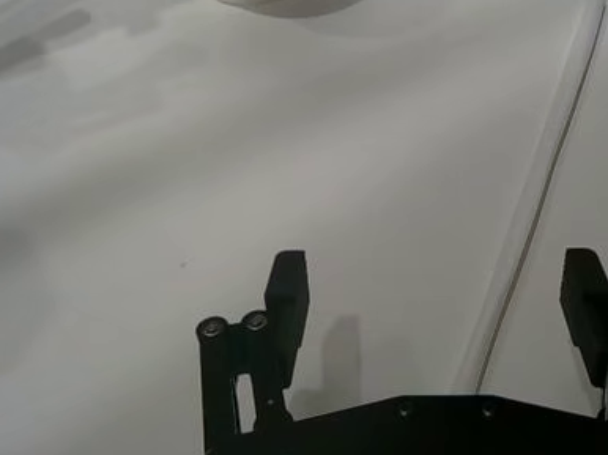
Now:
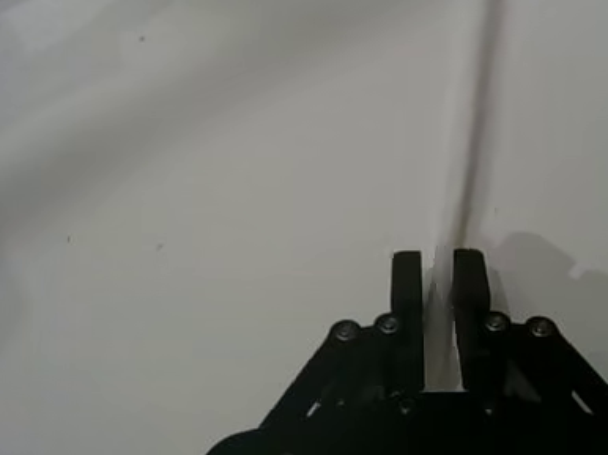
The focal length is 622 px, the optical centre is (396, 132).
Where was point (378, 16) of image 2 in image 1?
[387, 87]
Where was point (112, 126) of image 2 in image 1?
[147, 158]
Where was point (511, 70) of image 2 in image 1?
[497, 141]
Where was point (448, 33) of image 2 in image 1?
[445, 107]
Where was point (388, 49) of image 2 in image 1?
[394, 115]
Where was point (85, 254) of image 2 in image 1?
[115, 266]
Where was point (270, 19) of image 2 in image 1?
[293, 81]
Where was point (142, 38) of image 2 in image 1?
[179, 86]
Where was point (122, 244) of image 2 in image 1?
[148, 260]
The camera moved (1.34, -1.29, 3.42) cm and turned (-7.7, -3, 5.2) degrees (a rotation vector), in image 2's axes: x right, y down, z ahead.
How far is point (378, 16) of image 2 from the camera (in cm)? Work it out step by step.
In image 1: (387, 87)
Lens distortion: small
With the camera's turn undone = (387, 87) rotated by (7.7, 3, -5.2) degrees = (412, 1)
Parallax in x = 412 - 378 = 34 px
Pixels from centre = 412 - 396 = 16 px
Depth = (focal length · move right - pixels from centre · move ahead) / parallax = (622 · 1.34 - 16 · 3.42) / 34 = (833.48 - 54.72) / 34 = 778.76 / 34 = 22.9 cm
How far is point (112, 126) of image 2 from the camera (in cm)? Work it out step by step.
In image 1: (147, 158)
Lens distortion: small
With the camera's turn undone = (147, 158) rotated by (7.7, 3, -5.2) degrees = (183, 95)
Parallax in x = 183 - 112 = 71 px
Pixels from centre = 183 - 396 = -213 px
Depth = (focal length · move right - pixels from centre · move ahead) / parallax = (622 · 1.34 - (-213) · 3.42) / 71 = (833.48 - (-728.46)) / 71 = 1561.94 / 71 = 22.0 cm
